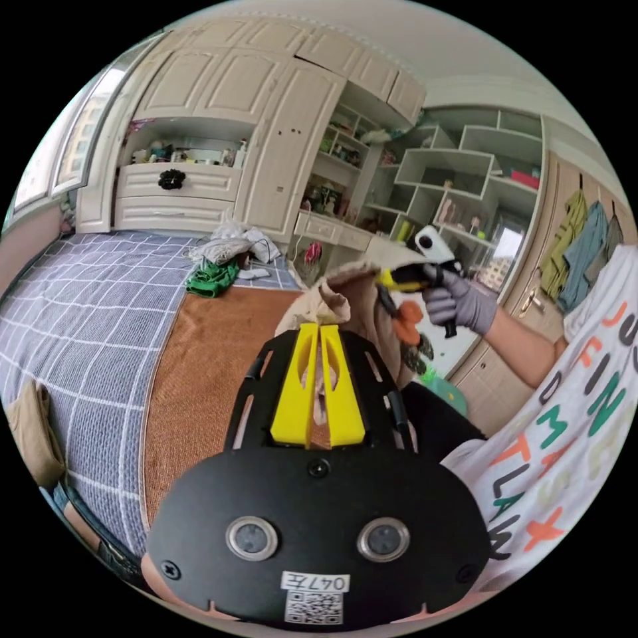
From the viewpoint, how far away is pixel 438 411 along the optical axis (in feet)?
1.682

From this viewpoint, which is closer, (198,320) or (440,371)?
(198,320)

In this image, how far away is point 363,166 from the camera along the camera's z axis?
215.4cm

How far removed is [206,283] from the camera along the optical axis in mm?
871

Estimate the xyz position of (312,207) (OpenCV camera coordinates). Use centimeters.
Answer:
(-11.2, -156.4, 222.3)

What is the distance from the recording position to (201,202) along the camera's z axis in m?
1.289

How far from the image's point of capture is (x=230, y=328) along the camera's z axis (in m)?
0.747

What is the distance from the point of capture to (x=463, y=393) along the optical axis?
151.2cm

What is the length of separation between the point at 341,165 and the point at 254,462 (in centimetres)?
318.9

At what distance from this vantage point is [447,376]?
153.7 centimetres

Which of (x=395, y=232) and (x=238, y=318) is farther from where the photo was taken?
(x=395, y=232)

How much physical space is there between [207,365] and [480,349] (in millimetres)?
2137

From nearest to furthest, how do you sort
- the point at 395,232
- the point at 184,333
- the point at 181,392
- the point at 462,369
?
the point at 181,392 → the point at 184,333 → the point at 462,369 → the point at 395,232

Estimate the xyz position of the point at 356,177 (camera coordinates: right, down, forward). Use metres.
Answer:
(0.549, -2.213, 2.297)

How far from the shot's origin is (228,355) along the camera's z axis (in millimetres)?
623

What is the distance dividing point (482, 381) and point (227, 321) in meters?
2.179

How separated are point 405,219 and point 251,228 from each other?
1.824 meters

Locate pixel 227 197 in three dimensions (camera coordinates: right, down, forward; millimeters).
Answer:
(-863, -1170, 1377)

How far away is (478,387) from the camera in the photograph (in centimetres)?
139.8

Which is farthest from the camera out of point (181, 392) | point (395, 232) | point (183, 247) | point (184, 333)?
point (395, 232)

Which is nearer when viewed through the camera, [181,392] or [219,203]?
[181,392]

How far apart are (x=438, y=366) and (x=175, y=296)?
2119 mm

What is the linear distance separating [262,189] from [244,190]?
6.78 inches
